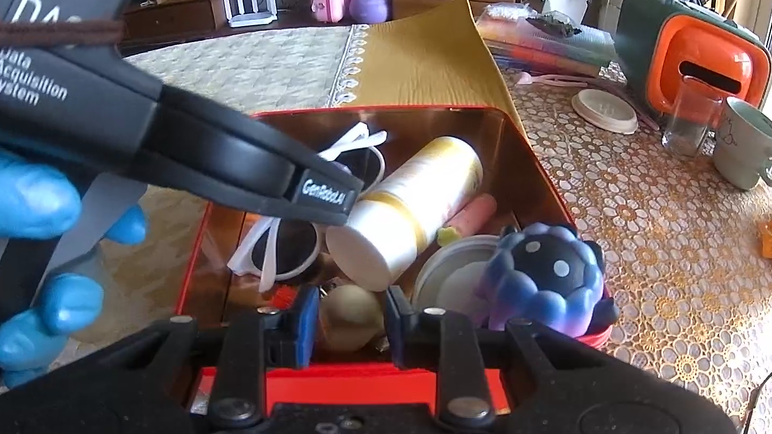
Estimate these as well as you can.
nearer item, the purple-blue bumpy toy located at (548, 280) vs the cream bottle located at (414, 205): purple-blue bumpy toy
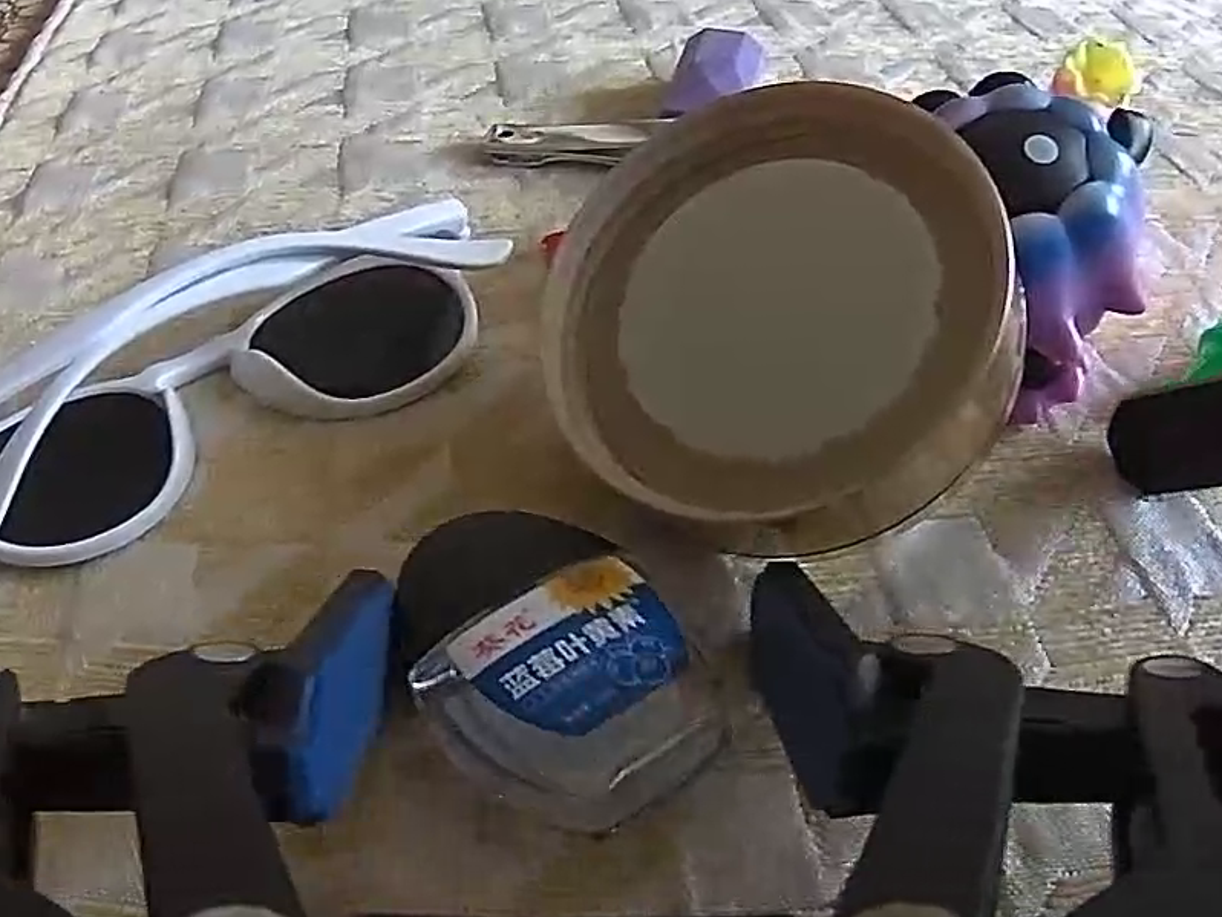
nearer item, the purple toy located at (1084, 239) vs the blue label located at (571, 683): blue label
